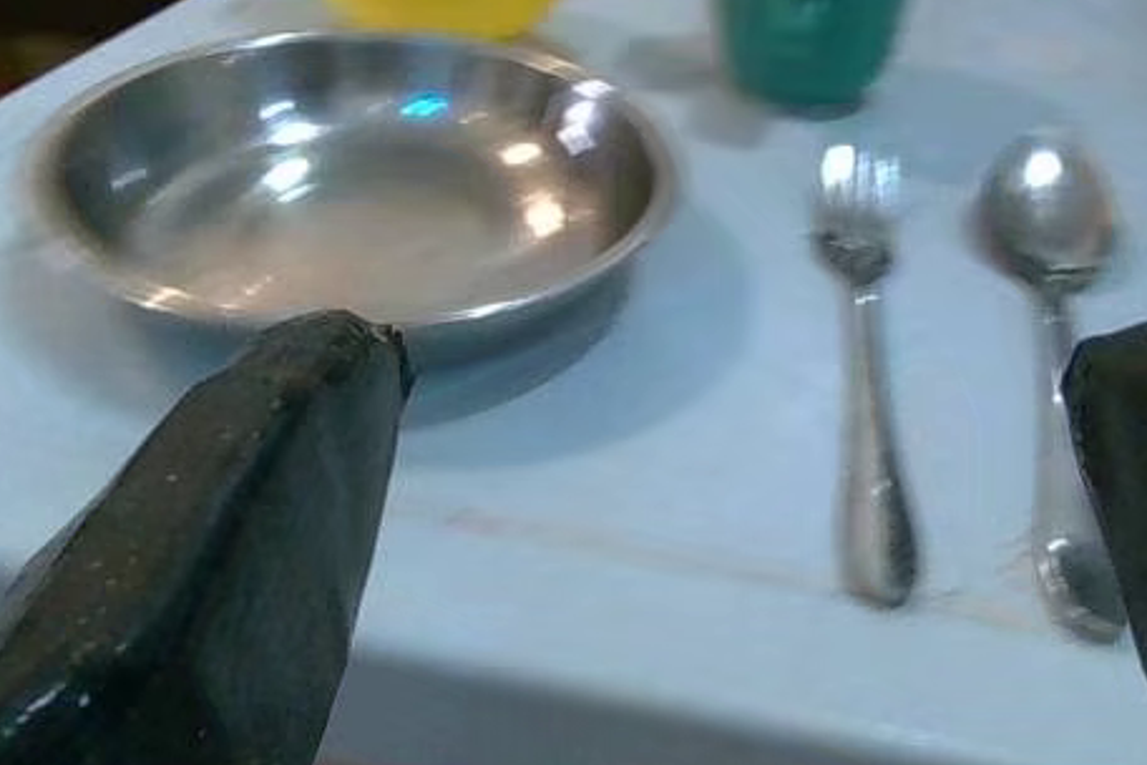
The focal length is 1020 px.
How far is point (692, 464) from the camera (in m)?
0.22
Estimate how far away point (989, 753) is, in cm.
16.4
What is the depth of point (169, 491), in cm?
6.5
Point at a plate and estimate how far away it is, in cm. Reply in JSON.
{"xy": [340, 179], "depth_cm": 29.5}
